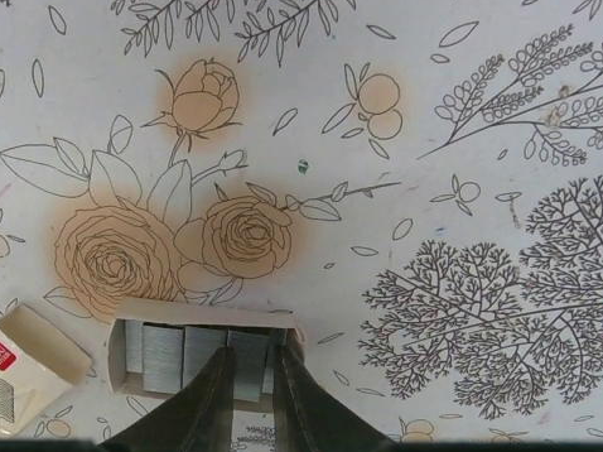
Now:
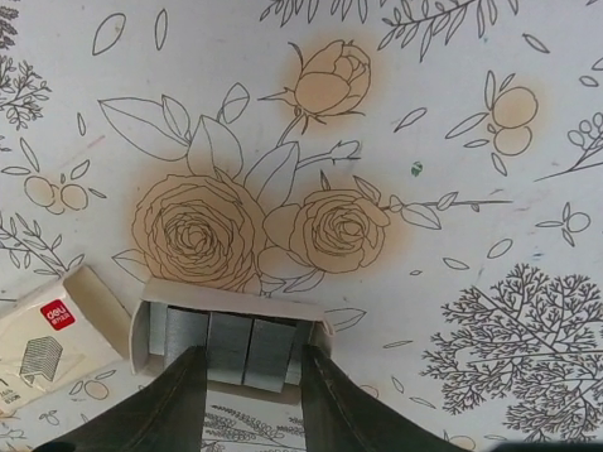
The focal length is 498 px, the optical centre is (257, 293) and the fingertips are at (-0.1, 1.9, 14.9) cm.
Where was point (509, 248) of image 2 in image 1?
[410, 227]
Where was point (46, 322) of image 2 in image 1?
out of view
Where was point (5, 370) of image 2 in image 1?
out of view
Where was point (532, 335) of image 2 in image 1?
[457, 308]
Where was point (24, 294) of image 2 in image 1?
out of view
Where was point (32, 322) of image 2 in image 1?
out of view
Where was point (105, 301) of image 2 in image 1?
[51, 336]
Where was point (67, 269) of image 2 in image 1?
[4, 314]
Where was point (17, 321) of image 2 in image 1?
out of view
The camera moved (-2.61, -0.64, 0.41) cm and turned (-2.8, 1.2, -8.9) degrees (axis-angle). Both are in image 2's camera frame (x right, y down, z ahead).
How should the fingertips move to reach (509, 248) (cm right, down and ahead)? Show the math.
Match in image 1: (410, 227)
Lens distortion: small
Without the rotation = (410, 227) rotated by (2.8, -1.2, 8.9) degrees = (410, 226)
Parallax in x = 410 - 509 = -99 px
Pixels from centre = 410 - 257 = 153 px
Depth = (focal length * move right - pixels from centre * move ahead) / parallax = (498 * (-2.61) - 153 * 0.41) / (-99) = (-1299.78 - 62.73) / (-99) = -1362.51 / (-99) = 13.8 cm
Right of the camera = (x - centre x) * depth / focal length = (509 - 257) * 13.8 / 498 = 7.0 cm
Down from the camera = (y - centre y) * depth / focal length = (248 - 293) * 13.8 / 498 = -1.2 cm
From the fingertips = (right, down, depth) - fingertips = (7.0, -1.2, 13.8) - (-0.1, 1.9, 14.9) = (7.1, -3.1, -1.1) cm
Between the fingers? no
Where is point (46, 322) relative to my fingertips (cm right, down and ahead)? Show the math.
Match in image 1: out of view, so can't triangulate
Estimated depth ≈ 14.7 cm
Right of the camera = (x - centre x) * depth / focal length = (46 - 257) * 14.7 / 498 = -6.2 cm
Down from the camera = (y - centre y) * depth / focal length = (322 - 293) * 14.7 / 498 = 0.9 cm
From the fingertips = (right, down, depth) - fingertips = (-6.2, 0.9, 14.7) - (-0.1, 1.9, 14.9) = (-6.1, -1.0, -0.2) cm
Between the fingers? no
